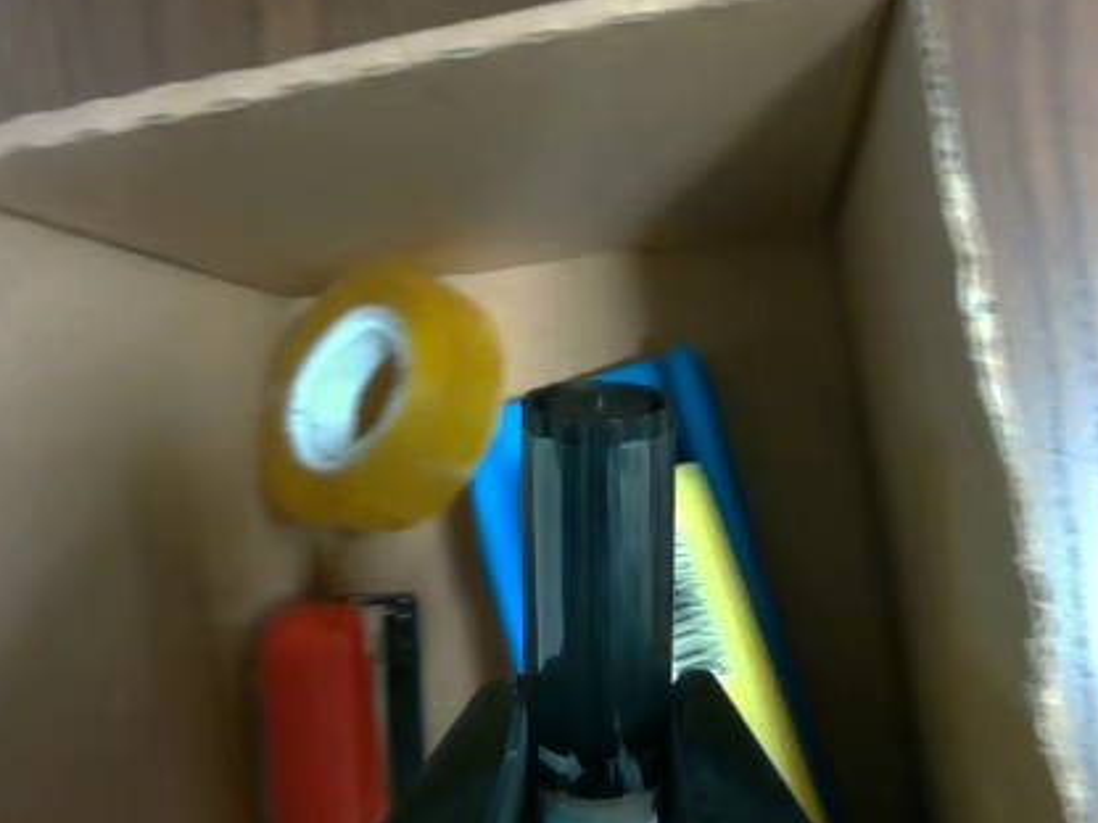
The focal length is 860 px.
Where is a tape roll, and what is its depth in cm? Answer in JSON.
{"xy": [389, 365], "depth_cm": 18.2}
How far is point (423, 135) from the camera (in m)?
0.121
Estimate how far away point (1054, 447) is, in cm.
17.7
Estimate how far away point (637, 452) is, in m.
0.077
